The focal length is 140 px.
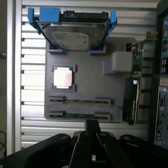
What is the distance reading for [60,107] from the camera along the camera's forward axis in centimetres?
33.7

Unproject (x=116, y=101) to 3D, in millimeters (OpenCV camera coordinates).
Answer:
(77, 43, 336)

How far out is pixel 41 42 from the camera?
340 millimetres

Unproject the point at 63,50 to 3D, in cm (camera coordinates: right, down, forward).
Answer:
(-4.7, -7.7, 31.7)

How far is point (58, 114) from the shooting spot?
318mm

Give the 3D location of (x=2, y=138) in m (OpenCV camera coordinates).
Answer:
(-0.746, 0.494, 1.216)

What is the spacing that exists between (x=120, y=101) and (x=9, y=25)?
0.33 metres

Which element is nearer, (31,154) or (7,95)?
(31,154)

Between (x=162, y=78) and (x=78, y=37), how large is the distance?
0.21 meters

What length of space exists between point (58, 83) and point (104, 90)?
11.1 cm

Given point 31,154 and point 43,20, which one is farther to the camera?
point 43,20

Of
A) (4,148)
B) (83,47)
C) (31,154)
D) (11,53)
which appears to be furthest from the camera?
(4,148)

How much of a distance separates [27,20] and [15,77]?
5.77 inches

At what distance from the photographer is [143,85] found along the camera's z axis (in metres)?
0.34

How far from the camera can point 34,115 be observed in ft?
1.14

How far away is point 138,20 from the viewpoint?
33.8cm

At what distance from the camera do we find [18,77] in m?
0.34

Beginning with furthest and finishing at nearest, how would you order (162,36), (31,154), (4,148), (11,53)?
(4,148) → (11,53) → (162,36) → (31,154)

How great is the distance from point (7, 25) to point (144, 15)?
1.106 feet

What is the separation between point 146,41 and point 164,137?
23.2cm

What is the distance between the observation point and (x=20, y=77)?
0.34 metres

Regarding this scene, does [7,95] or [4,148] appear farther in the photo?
[4,148]

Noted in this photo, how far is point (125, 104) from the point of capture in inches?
11.72
